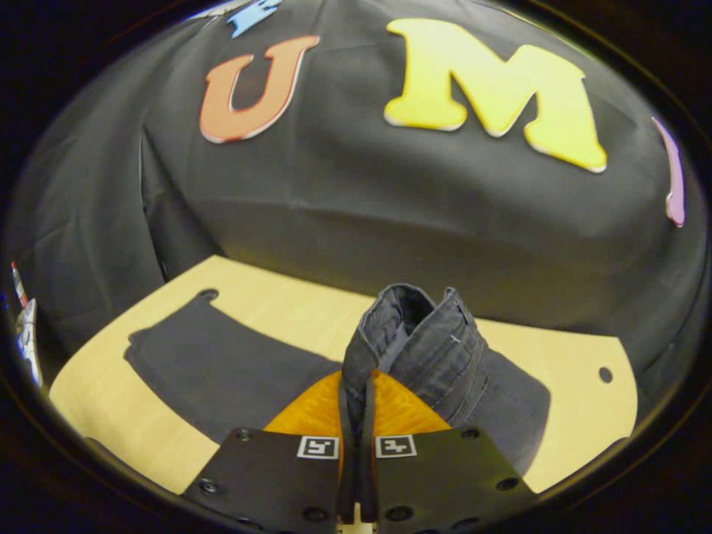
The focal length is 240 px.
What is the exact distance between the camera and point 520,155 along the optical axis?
0.882 ft

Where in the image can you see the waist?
(420,334)

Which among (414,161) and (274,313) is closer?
(414,161)

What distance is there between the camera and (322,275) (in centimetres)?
53.0

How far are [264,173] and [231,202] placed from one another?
0.444 ft

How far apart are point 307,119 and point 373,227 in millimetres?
273

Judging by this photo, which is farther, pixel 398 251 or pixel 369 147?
pixel 398 251

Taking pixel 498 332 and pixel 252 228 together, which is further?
pixel 252 228

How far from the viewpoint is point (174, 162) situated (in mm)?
494

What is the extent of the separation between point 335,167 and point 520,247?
0.362m

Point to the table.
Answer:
(546, 437)

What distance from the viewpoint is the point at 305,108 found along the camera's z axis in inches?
13.98

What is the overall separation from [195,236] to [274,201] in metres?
0.354

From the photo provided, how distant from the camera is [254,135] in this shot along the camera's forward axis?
40.8 centimetres

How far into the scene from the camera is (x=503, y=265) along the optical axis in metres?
0.370

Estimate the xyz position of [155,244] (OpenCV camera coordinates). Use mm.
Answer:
(-708, -97, 616)

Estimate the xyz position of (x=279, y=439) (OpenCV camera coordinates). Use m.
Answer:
(-0.026, 0.068, 0.059)

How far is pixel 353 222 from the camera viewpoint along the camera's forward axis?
0.435m

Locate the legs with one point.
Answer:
(212, 363)

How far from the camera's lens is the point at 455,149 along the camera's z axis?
0.308 metres
